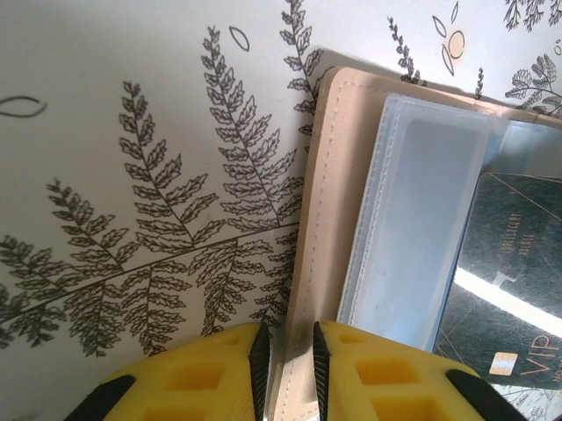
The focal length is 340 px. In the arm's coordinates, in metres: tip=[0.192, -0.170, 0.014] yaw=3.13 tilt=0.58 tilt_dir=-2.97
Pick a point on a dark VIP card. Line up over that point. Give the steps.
Dark VIP card: pixel (500, 328)
Spot straight below the gripper: (290, 336)
Error right in the image ≈ 0.082 m
Error up in the image ≈ -0.022 m, after correcting for the viewing angle (in raw pixels, the point is above the landing spot)
Image right, in the arm's axes = (cos(yaw), sin(yaw)) = (cos(3.13), sin(3.13)) = (-1.000, 0.012)
Image up, in the arm's axes = (-sin(yaw), cos(yaw)) = (-0.012, -1.000)
Move = error right × image right + error up × image up = 0.082 × (-1.000, 0.012) + (-0.022) × (-0.012, -1.000) = (-0.082, 0.023) m
New position = tip + move = (0.192, -0.170) + (-0.082, 0.023) = (0.110, -0.147) m
Distance to move = √((-0.082)² + 0.023²) = 0.085 m
Lined up already (within 0.02 m)? 0.085 ≥ 0.02, so no
